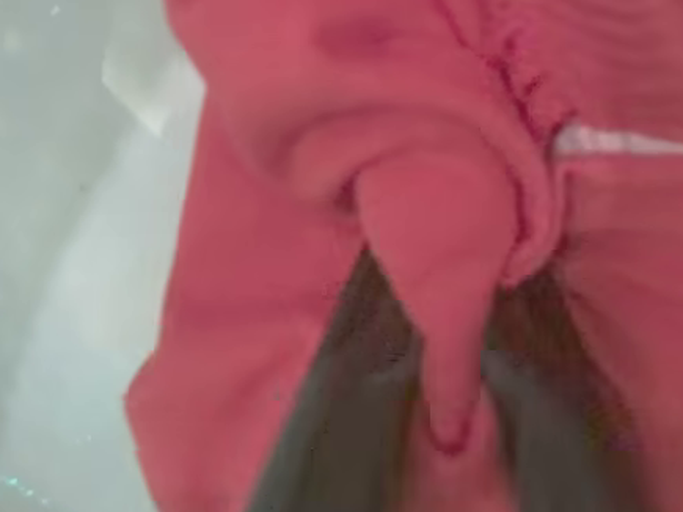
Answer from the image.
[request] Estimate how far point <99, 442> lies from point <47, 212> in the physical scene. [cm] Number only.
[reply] 4.5
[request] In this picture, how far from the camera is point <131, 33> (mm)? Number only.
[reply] 118
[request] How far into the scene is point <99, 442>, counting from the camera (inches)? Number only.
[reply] 6.1
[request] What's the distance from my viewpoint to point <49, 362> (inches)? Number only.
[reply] 5.7
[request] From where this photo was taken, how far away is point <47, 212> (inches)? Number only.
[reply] 5.3
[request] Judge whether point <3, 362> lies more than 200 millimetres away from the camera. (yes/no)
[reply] no
